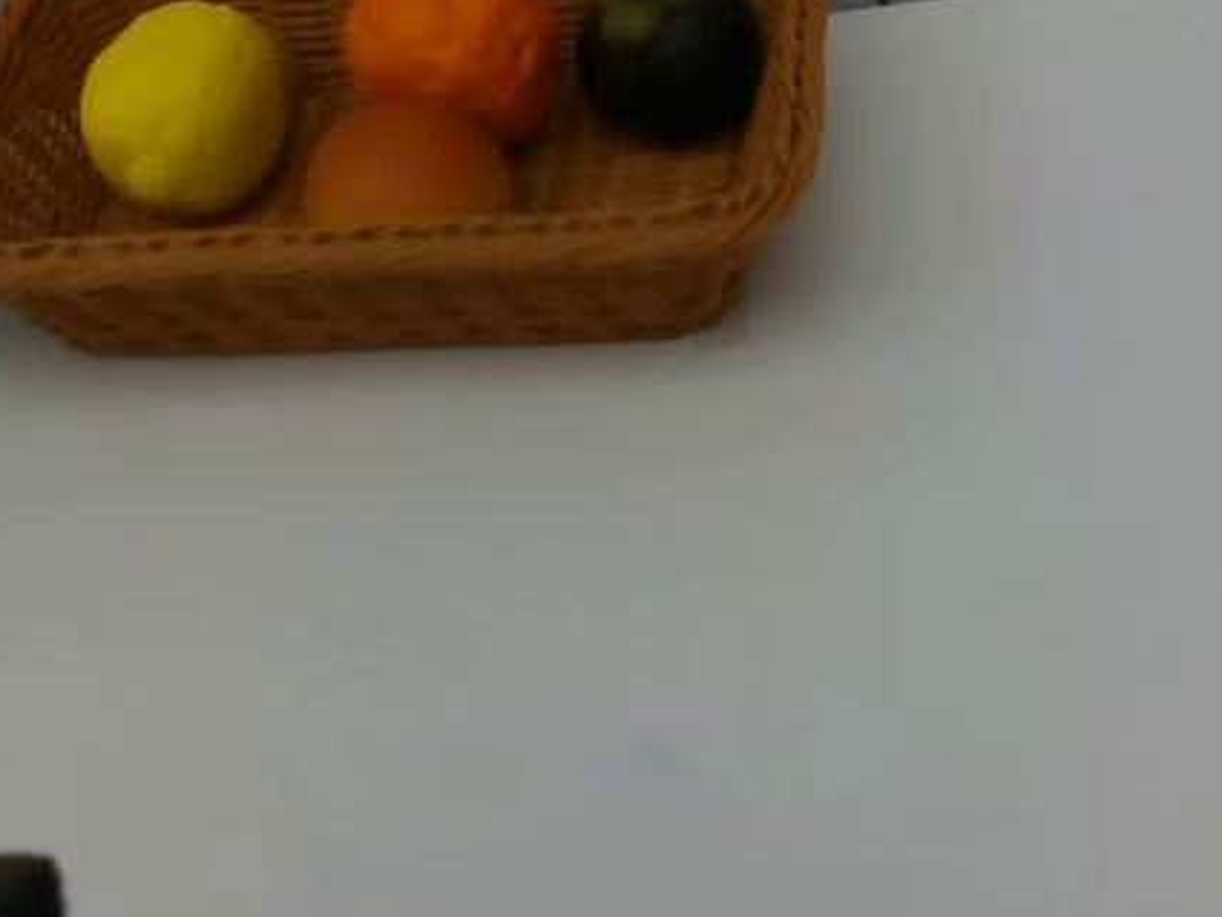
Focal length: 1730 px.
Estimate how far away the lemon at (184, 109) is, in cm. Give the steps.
Real size: about 7.3 cm
Edge pixels: (184, 1), (184, 211)
Size in pixels = 211 - 1 = 210 px
Depth = focal length * real size / size in pixels = 1730 * 7.3 / 210 = 60.1 cm
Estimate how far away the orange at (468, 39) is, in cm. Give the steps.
Real size: about 7.0 cm
Edge pixels: (355, 2), (552, 67)
Size in pixels = sqrt((552 - 355)^2 + (67 - 2)^2) = 207 px
Depth = focal length * real size / size in pixels = 1730 * 7.0 / 207 = 58.5 cm
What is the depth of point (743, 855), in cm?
42.8
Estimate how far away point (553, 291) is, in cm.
53.6
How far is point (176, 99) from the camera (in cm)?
59.1
